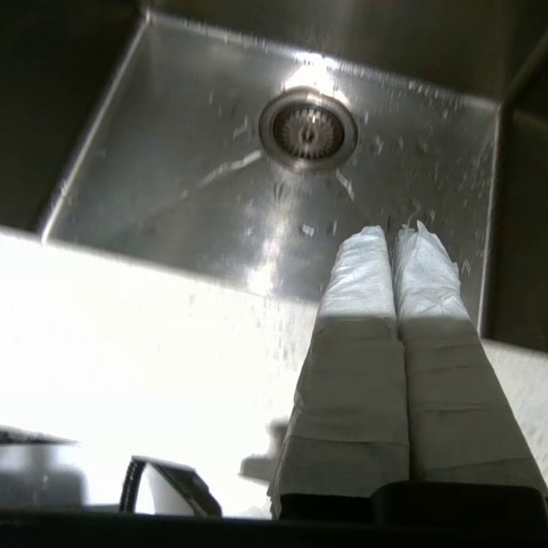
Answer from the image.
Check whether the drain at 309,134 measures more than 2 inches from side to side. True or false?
true

